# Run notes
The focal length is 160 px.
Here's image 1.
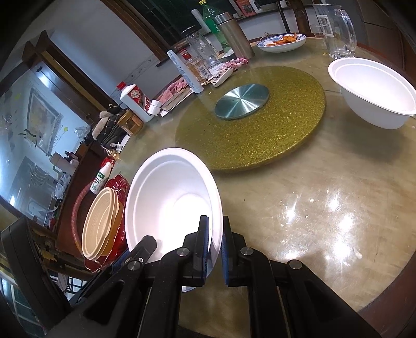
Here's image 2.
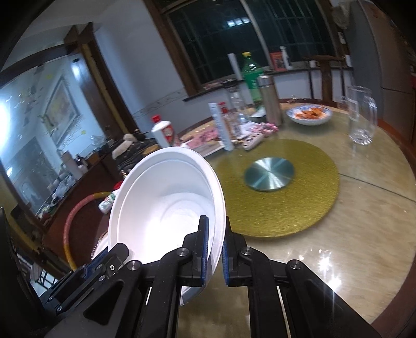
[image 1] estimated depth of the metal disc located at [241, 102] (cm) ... 29.0
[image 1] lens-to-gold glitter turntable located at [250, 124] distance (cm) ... 25.3
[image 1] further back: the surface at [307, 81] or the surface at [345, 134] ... surface at [307, 81]
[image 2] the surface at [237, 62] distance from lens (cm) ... 126.9
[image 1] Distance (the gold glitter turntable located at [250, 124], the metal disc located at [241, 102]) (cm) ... 7.4
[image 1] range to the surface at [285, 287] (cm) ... 6.3
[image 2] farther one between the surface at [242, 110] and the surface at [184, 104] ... surface at [184, 104]
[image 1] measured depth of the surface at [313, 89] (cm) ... 21.8
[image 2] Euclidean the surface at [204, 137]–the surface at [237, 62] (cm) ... 122.3
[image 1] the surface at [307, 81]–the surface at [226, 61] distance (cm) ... 40.3
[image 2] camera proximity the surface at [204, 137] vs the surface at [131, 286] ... surface at [131, 286]
